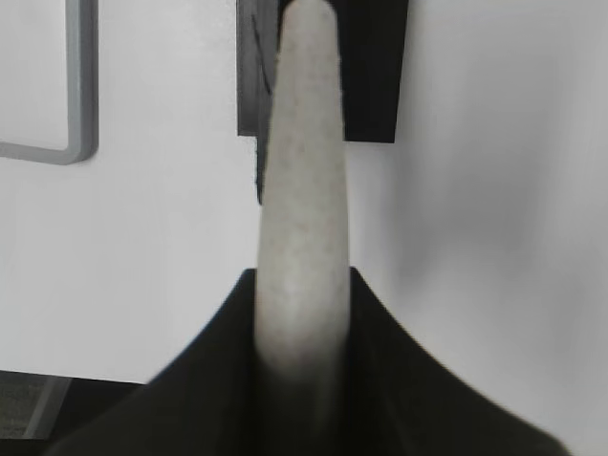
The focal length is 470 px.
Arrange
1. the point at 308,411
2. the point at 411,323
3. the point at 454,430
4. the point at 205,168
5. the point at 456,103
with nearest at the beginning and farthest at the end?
the point at 454,430, the point at 308,411, the point at 456,103, the point at 205,168, the point at 411,323

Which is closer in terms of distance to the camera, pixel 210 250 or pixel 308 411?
pixel 308 411

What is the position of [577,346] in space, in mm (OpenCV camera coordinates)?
(154, 66, 267)

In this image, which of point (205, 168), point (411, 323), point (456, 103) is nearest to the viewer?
point (456, 103)

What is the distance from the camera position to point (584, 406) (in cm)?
28.2

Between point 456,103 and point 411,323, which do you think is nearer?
point 456,103

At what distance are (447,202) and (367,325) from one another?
16.8 cm

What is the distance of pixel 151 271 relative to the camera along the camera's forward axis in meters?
0.271

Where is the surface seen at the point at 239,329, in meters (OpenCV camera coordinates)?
(-0.012, 0.019, 0.089)

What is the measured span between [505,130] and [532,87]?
0.022 metres

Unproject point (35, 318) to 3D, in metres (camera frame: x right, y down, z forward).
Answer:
(-0.162, 0.055, 0.288)

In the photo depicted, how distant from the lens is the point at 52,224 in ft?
0.867

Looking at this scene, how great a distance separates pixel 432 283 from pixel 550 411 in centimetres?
11.2

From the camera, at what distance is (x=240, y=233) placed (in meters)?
0.258

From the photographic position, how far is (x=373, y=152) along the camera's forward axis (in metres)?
0.236

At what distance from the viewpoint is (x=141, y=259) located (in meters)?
0.268

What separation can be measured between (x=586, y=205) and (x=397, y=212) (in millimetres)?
94

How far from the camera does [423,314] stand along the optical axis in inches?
10.54

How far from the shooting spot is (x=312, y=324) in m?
0.081

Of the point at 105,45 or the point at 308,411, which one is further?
the point at 105,45

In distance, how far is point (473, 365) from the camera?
0.911 feet

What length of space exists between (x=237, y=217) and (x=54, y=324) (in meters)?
0.135

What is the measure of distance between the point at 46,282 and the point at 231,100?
0.156 metres
